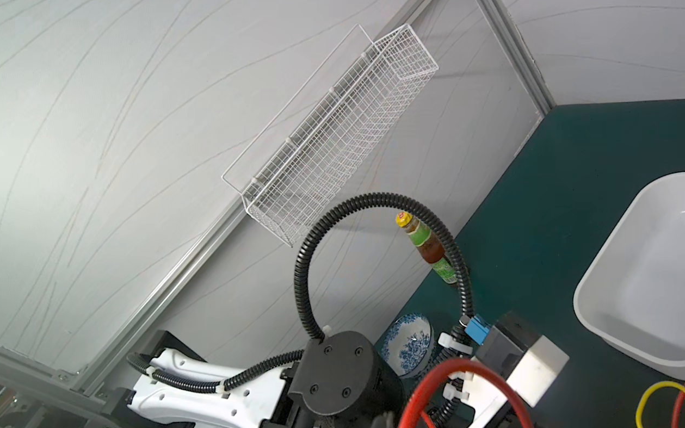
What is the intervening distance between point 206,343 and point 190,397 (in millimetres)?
350

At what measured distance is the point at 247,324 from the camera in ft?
2.432

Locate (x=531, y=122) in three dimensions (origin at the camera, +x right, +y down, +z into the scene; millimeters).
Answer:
(483, -219, 876)

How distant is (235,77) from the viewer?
0.666m

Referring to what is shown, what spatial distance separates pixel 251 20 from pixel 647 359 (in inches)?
28.62

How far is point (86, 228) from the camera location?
2.107 ft

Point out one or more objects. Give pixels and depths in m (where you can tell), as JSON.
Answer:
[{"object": "white tub", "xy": [679, 273], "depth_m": 0.417}, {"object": "red cable", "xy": [457, 363]}]

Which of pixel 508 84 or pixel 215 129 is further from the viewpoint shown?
pixel 508 84

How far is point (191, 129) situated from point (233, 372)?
40.6 cm

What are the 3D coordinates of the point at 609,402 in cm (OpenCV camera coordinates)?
(32.7, 21.7, 39.6)

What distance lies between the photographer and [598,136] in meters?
0.678

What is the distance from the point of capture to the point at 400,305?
2.786ft

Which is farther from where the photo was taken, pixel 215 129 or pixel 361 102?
pixel 361 102

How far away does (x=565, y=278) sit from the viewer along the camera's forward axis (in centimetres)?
54.4

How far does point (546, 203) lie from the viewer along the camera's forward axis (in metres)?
0.674

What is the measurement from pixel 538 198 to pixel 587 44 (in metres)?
0.299

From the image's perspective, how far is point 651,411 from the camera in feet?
1.176

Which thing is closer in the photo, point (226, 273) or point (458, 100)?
point (226, 273)
